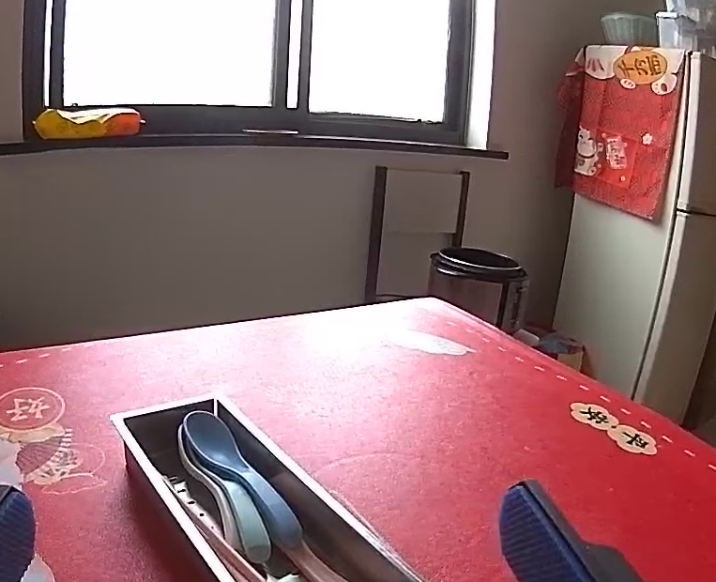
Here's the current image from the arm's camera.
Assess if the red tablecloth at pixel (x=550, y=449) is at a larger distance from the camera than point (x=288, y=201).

No.

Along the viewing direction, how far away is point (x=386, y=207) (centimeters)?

170.3 cm.

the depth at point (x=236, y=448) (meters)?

0.422 m.

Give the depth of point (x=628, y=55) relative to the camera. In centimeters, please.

168.1 cm.

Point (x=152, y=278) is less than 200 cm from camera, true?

Yes.

